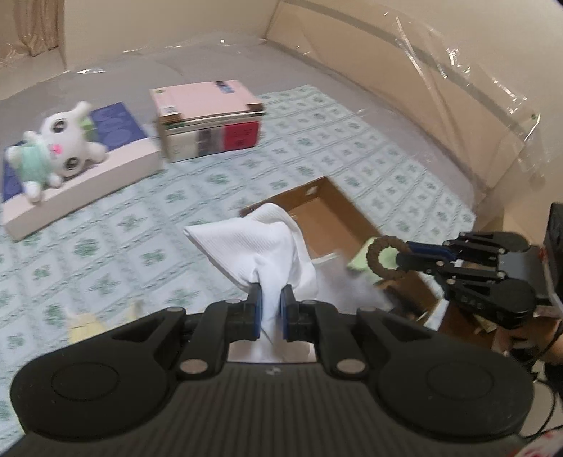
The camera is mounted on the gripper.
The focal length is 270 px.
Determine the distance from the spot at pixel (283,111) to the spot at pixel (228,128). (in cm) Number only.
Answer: 29.9
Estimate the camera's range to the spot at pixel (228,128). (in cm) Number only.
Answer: 55.4
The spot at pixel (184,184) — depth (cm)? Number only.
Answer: 50.0
